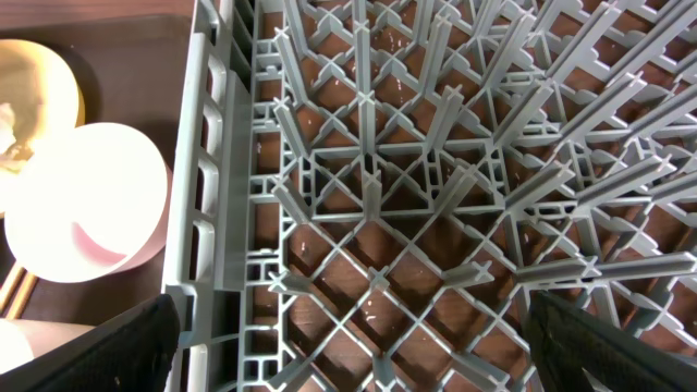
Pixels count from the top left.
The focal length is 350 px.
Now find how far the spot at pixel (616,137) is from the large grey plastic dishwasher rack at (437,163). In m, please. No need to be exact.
0.15 m

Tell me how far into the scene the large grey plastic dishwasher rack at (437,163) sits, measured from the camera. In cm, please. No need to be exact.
28 cm

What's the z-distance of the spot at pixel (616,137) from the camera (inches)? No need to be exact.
11 in

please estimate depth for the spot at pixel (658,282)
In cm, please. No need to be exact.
25 cm

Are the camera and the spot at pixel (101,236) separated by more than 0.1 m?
yes

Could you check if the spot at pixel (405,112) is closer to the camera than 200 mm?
no

